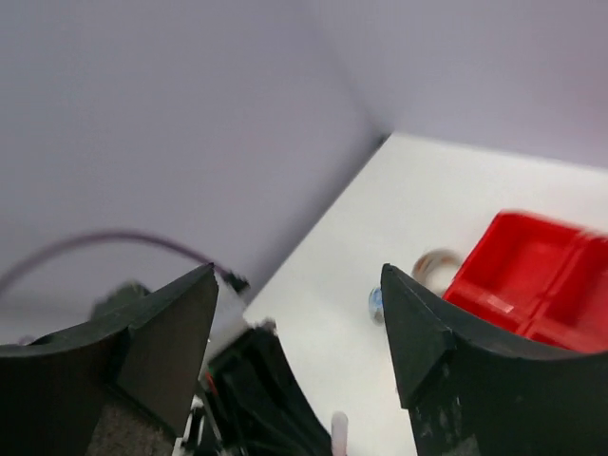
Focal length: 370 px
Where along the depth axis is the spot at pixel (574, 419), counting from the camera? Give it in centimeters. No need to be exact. 4 cm
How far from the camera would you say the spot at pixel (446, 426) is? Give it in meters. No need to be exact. 0.08 m
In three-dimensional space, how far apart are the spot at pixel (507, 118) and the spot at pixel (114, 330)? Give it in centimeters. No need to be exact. 75 cm
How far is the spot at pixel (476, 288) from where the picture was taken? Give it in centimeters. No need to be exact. 54 cm
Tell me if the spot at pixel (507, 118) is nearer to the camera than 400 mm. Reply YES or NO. NO
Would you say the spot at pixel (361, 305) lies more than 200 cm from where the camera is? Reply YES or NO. NO
